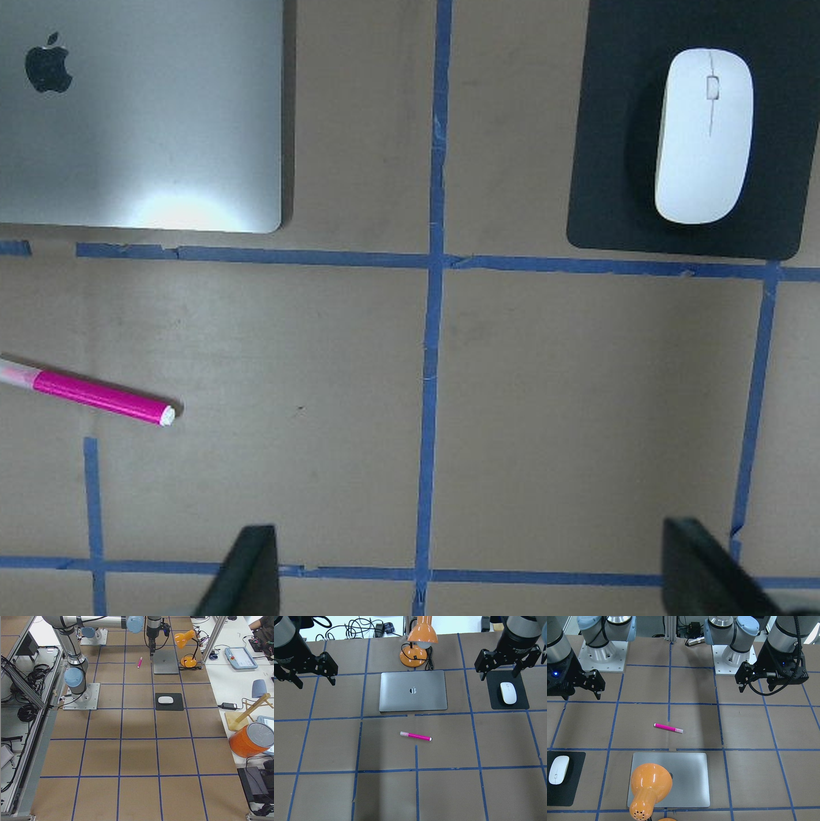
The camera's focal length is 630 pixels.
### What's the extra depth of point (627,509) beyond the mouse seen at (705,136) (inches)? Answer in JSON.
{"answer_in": 2.7}

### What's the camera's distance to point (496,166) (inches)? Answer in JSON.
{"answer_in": 17.0}

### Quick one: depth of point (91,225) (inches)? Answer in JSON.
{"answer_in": 17.0}

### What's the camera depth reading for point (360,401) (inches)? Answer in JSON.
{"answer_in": 18.1}

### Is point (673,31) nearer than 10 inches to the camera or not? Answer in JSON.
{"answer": false}

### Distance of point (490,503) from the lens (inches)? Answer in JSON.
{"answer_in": 18.6}

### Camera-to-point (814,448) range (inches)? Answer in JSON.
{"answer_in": 18.3}

